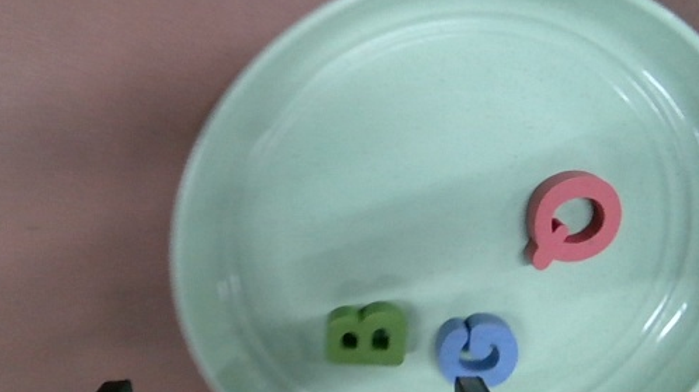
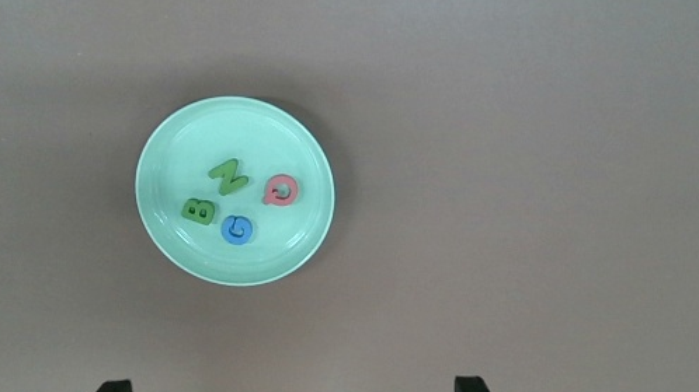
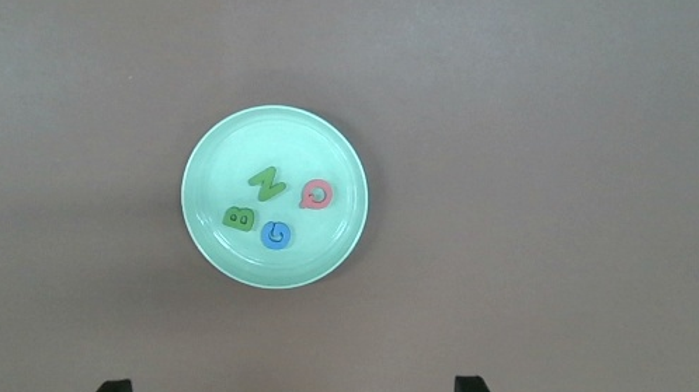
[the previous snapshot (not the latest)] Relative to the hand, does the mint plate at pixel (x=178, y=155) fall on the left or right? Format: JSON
{"answer": "left"}
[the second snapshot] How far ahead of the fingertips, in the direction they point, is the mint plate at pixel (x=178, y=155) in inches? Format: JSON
{"answer_in": 15.6}
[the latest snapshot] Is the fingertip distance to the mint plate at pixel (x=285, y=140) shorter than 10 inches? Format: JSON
{"answer": false}
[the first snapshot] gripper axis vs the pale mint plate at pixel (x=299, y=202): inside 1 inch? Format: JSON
{"answer": false}
